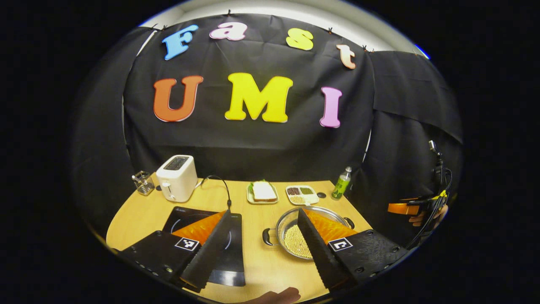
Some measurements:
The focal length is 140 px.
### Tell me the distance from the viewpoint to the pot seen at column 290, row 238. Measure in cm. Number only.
39.1

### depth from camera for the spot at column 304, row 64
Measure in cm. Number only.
65.3

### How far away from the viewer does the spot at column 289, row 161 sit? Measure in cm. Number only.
87.5

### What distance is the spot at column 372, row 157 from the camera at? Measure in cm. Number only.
91.0

